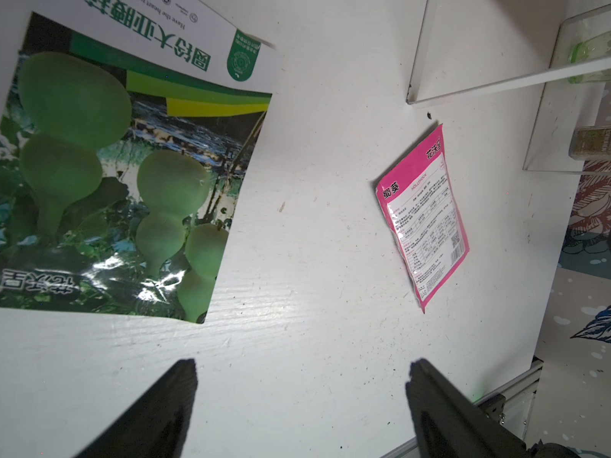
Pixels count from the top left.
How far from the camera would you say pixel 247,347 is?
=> 203 millimetres
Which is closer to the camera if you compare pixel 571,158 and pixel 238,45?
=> pixel 238,45
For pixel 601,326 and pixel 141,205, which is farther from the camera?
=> pixel 601,326
